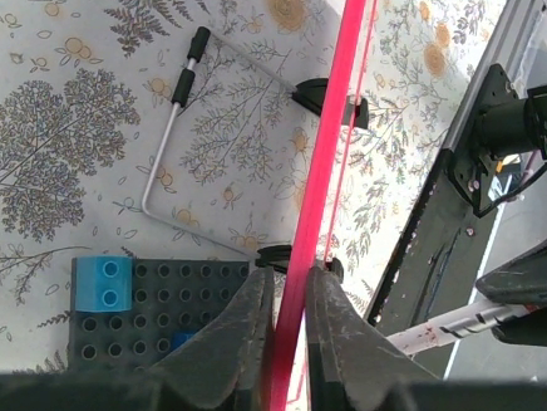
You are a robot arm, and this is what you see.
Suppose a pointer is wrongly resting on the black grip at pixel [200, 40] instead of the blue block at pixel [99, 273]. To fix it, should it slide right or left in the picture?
Left.
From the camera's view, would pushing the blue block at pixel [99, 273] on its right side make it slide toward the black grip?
No.
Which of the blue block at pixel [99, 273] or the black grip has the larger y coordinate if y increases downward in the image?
The blue block.
